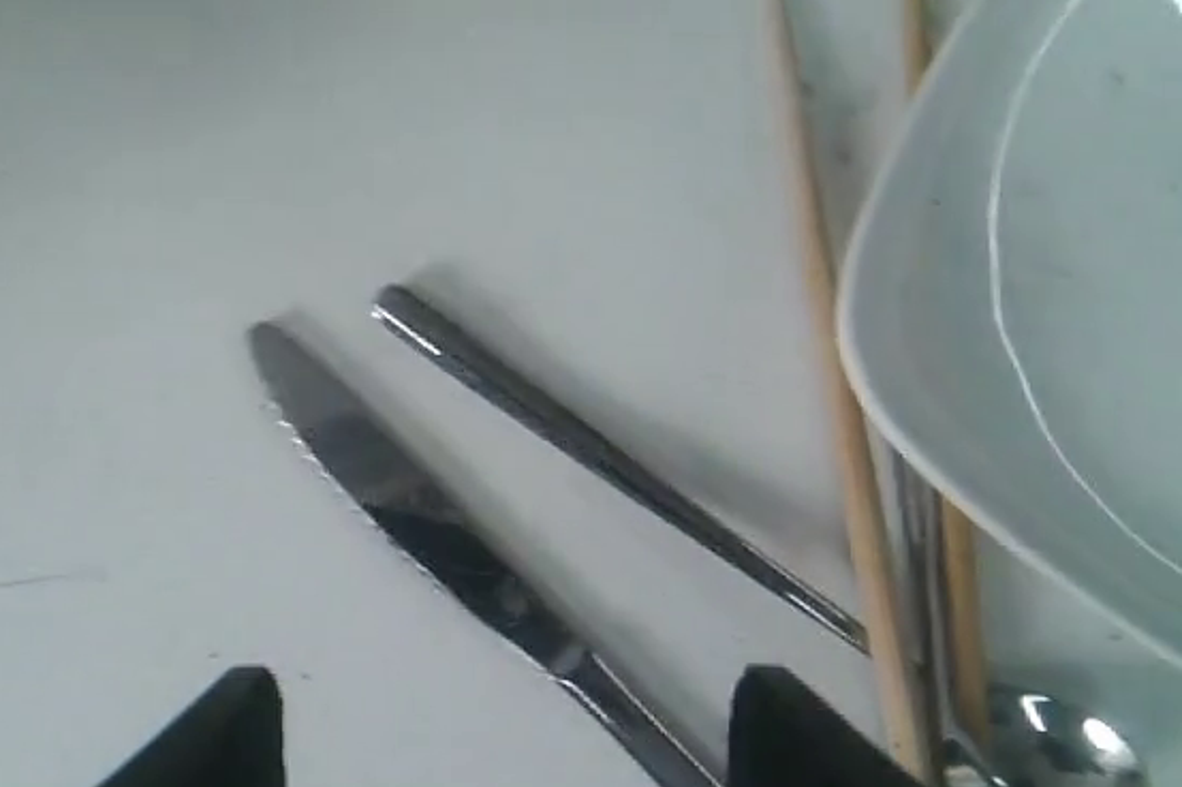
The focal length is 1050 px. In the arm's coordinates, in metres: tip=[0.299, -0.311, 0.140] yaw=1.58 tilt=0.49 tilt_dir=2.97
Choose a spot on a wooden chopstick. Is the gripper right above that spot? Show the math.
Wooden chopstick: at (905, 713)
Going straight down, the gripper lands at: (450, 670)
Error right in the image ≈ 0.099 m
Error up in the image ≈ -0.008 m
Image right, in the arm's axes = (cos(yaw), sin(yaw)) = (cos(1.58), sin(1.58)) = (-0.009, 1.000)
Image up, in the arm's axes = (-sin(yaw), cos(yaw)) = (-1.000, -0.009)
Move = error right × image right + error up × image up = 0.099 × (-0.009, 1.000) + (-0.008) × (-1.000, -0.009) = (0.007, 0.099) m
New position = tip + move = (0.299, -0.311) + (0.007, 0.099) = (0.306, -0.212) m
Length of the move = √(0.007² + 0.099²) = 0.099 m
Lined up (within 0.02 m)? 0.099 ≥ 0.02, so no
